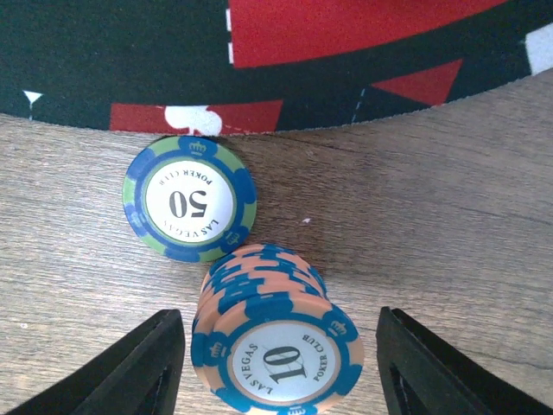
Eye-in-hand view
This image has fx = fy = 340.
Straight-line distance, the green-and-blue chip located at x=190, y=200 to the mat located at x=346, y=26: 6 centimetres.
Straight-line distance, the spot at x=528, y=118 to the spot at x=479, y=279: 5 centimetres.
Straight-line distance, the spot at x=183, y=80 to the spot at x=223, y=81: 1 centimetre.
